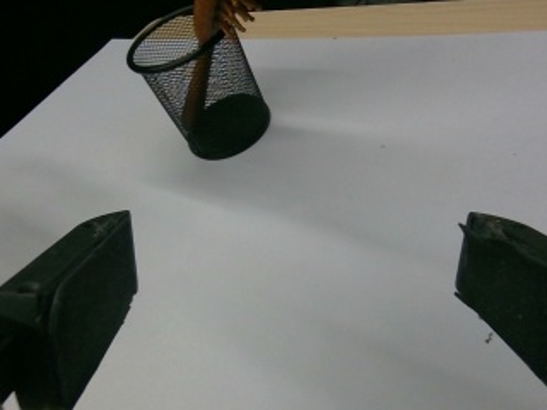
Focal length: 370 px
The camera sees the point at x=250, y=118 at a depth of 12.2 inches.
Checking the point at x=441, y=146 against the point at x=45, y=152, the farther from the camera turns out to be the point at x=45, y=152.
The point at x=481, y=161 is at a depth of 9.5 inches.
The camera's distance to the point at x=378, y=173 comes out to 10.3 inches.
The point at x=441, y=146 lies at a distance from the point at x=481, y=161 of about 1.1 inches.
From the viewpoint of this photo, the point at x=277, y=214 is 10.6 inches away.
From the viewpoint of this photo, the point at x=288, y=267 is 9.4 inches away.
